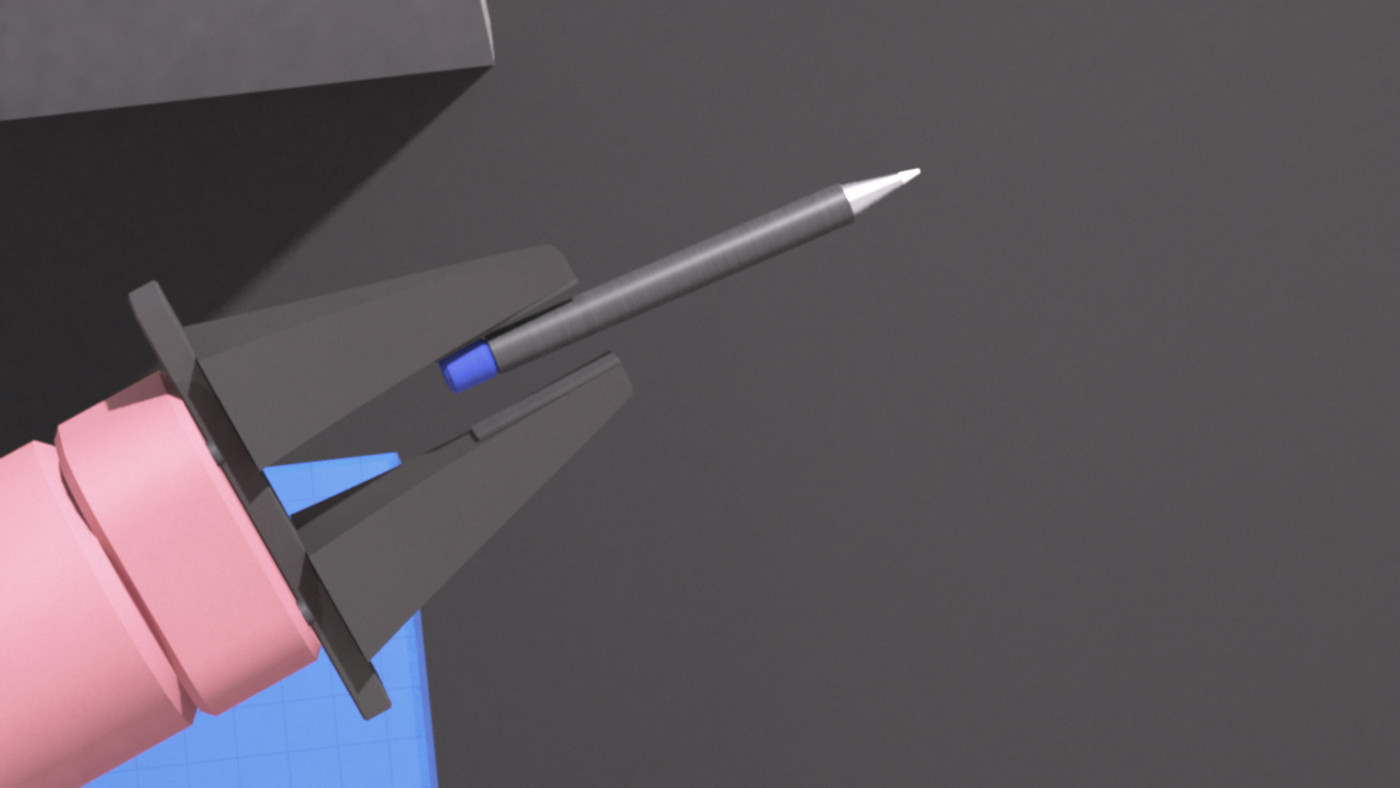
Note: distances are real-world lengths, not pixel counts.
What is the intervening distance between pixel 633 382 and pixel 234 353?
0.971 m

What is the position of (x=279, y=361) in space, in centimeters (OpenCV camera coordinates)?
(-7.5, -0.6, 65.0)

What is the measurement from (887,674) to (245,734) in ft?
2.546

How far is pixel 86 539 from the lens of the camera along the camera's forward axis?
2.091 feet

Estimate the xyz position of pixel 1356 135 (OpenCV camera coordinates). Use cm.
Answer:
(29.5, -11.6, 163.5)

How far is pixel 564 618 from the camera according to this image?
5.236 feet

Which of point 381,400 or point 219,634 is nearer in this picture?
point 219,634

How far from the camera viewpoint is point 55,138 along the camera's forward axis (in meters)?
1.638

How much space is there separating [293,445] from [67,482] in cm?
4.1

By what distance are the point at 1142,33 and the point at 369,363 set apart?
103.3 centimetres

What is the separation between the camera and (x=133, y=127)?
5.377 feet

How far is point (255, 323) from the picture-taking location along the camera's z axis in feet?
2.167

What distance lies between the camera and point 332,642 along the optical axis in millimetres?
665

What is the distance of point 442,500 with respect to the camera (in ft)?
2.186

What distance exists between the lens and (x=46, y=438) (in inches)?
63.48

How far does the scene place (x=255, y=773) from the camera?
0.837 meters

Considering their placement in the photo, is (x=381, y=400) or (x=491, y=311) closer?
(x=491, y=311)

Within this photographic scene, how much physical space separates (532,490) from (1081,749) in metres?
0.943

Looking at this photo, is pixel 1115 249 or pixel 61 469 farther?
pixel 1115 249

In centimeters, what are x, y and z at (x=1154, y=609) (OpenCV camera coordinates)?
(19.9, 9.4, 159.5)
